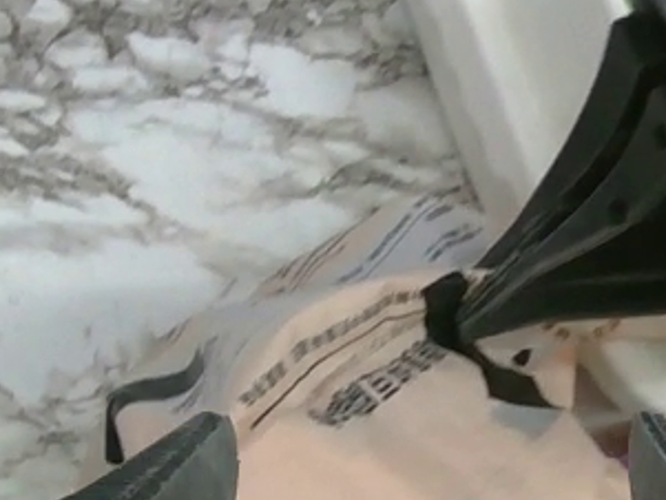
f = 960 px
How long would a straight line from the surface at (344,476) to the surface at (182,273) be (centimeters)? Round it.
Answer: approx. 21 cm
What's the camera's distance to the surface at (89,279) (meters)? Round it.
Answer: approx. 0.43 m
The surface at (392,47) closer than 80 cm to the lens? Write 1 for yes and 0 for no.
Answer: 1
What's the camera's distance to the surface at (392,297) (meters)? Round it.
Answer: approx. 0.31 m
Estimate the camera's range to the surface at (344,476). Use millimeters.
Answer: approx. 261 mm
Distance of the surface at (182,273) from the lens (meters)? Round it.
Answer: approx. 0.45 m
